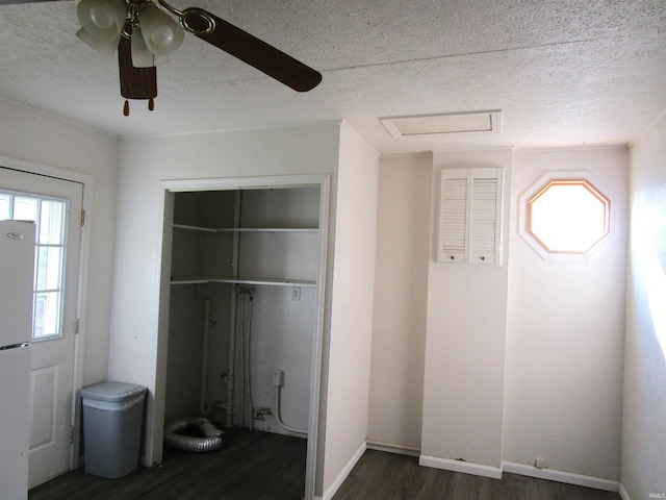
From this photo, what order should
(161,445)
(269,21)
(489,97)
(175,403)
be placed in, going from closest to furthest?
1. (269,21)
2. (489,97)
3. (161,445)
4. (175,403)

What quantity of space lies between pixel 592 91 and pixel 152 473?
3.62m

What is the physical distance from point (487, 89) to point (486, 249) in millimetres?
1459

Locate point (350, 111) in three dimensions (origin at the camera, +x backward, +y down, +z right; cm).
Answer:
(-275, -83, 10)

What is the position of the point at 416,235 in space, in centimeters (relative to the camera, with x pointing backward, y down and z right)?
(-381, -12, 70)

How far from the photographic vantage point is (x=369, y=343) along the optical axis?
383 centimetres

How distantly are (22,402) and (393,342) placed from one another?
102 inches

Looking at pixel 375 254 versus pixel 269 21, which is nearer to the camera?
pixel 269 21

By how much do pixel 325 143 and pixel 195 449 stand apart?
2548 mm

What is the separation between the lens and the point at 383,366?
3.85 meters

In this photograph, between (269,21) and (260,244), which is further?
(260,244)

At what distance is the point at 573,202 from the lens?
11.3 feet

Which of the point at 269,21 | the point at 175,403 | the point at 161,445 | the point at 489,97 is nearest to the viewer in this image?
the point at 269,21

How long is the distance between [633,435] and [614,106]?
2.10 m

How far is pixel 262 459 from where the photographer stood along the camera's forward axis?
11.5ft

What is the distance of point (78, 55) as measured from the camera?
2104 millimetres

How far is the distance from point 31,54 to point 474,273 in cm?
304

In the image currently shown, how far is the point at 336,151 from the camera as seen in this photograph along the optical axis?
2.94 metres

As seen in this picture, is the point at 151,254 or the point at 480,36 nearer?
the point at 480,36

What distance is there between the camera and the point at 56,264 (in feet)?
10.2

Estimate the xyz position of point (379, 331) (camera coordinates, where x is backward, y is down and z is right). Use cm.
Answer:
(-387, 69, 39)

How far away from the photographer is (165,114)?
291 centimetres

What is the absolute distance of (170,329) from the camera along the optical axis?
396 cm
